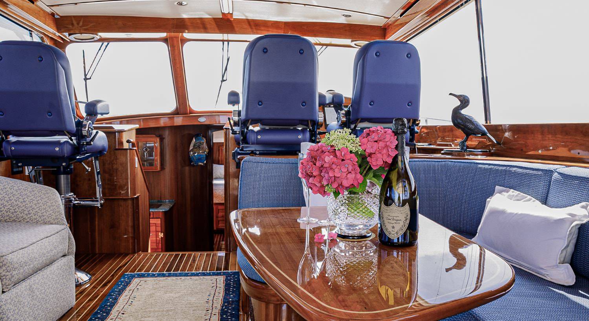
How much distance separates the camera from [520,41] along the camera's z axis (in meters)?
2.43

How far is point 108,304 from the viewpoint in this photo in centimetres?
189

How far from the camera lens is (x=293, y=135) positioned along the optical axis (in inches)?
89.9

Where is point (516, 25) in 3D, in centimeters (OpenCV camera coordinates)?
(147, -90, 245)

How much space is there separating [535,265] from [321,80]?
12.4ft

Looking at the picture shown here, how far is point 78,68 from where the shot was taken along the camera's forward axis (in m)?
4.04

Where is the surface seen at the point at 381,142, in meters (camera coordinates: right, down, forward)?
(0.22, -0.04, 0.92)

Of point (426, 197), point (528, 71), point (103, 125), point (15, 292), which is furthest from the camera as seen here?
point (103, 125)

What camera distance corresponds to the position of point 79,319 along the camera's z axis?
1753mm

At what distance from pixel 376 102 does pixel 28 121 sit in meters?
2.00

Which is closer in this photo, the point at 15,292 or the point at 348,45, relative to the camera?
the point at 15,292

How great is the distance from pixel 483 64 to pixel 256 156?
192cm

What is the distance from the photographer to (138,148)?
14.7 ft

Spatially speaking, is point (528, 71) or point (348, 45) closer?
point (528, 71)

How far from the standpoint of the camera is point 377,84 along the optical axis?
2.33 m

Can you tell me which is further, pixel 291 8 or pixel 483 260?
pixel 291 8

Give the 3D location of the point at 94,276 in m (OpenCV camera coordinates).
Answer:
(-1.26, 0.73, 2.33)

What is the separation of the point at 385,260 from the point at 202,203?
4.42 metres

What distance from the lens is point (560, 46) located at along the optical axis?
2125mm

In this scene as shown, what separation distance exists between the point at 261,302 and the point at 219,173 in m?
3.71

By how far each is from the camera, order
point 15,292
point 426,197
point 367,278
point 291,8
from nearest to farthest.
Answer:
point 367,278
point 15,292
point 426,197
point 291,8

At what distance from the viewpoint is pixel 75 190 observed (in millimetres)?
2910

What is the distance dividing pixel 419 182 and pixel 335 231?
3.26 feet
